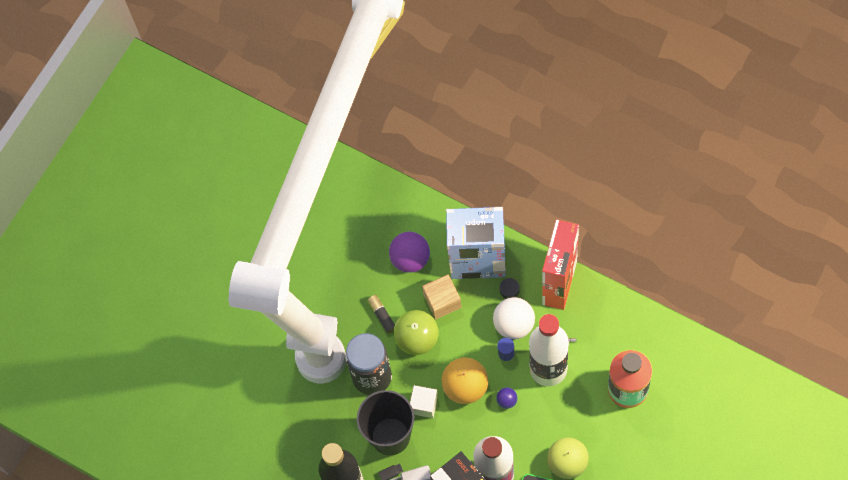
<question>Is the cup at pixel column 386, row 421 in front of pixel column 395, row 142, as seen from the camera? True or false?</question>
<answer>true</answer>
<question>Is the bottle at pixel column 629, row 378 in front of pixel column 753, row 51, as seen from the camera? True or false?</question>
<answer>true</answer>
<question>What's the camera's distance to pixel column 331, row 447? Round it.</question>
<answer>9 ft</answer>
<question>Tell me the distance from the viewpoint to the cylinder at pixel column 506, row 349. Round it.</question>
<answer>10 ft</answer>
